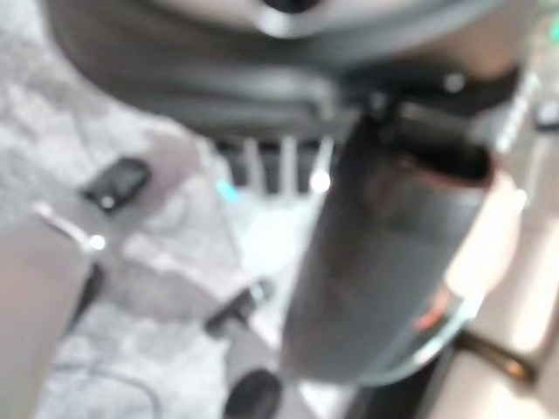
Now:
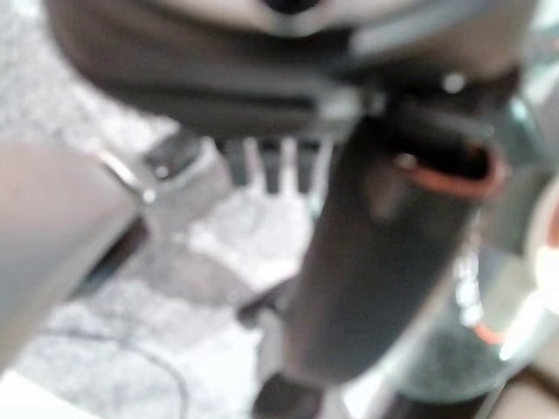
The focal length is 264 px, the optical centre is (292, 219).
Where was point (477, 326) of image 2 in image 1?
hidden
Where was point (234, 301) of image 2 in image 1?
[200, 315]
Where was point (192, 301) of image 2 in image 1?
[159, 320]
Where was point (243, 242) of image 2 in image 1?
[202, 258]
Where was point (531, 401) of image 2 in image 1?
[474, 365]
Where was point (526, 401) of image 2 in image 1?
[469, 365]
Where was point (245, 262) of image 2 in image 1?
[207, 276]
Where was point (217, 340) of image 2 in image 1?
[187, 353]
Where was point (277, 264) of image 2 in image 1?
[238, 273]
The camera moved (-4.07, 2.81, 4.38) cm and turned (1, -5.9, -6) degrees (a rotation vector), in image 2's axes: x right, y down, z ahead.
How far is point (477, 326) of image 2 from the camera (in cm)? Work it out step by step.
In image 1: hidden, so can't triangulate
Estimated depth ≈ 30.8 cm
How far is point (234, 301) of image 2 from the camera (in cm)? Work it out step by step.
In image 1: (200, 315)
Lens distortion: small
Without the rotation = (200, 315) rotated by (-1, 5.9, 6) degrees = (220, 309)
Shift in x = 220 - 234 = -14 px
Pixels from centre = 220 - 292 = -72 px
Depth = (focal length · move right - pixels from centre · move ahead) / shift = (264 · (-4.07) - (-72) · 4.38) / (-14) = (-1074.48 - (-315.36)) / (-14) = -759.12 / (-14) = 54.2 cm
